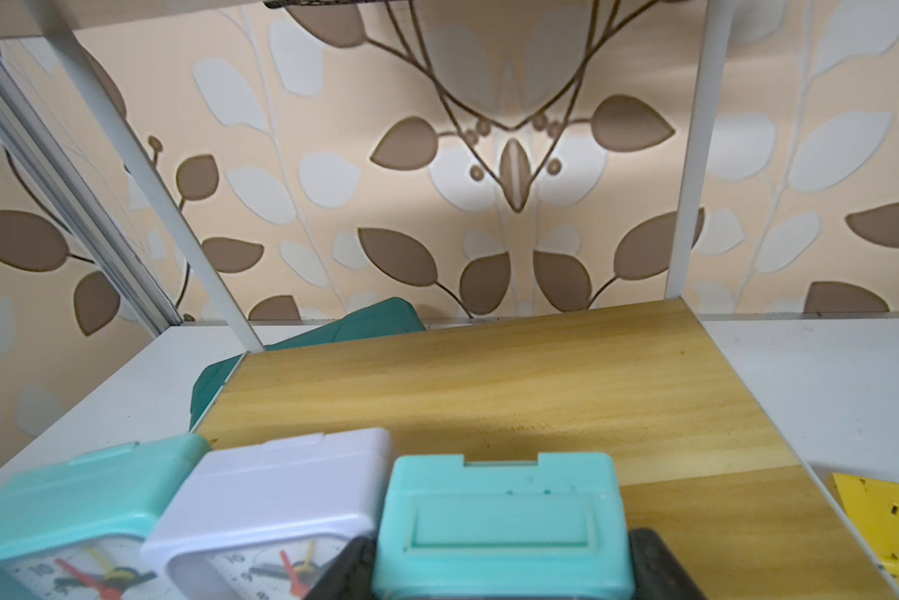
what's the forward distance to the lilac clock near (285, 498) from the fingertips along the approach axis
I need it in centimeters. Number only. 1.1
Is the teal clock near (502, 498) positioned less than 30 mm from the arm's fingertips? Yes
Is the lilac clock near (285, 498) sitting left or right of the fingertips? left
